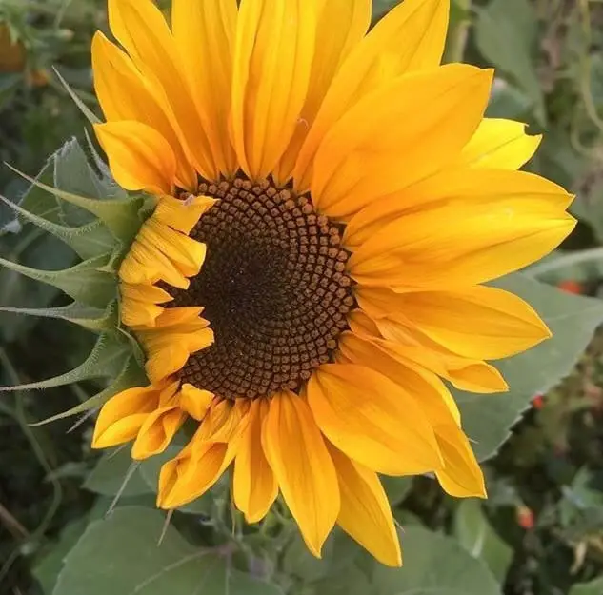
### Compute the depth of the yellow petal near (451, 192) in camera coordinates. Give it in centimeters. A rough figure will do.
39 centimeters

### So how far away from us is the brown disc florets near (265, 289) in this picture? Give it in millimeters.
418 millimeters

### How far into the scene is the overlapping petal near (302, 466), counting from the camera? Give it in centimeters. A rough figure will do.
40 centimeters

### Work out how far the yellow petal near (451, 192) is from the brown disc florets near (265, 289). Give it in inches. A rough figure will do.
2 inches

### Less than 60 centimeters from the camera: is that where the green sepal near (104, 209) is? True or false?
true

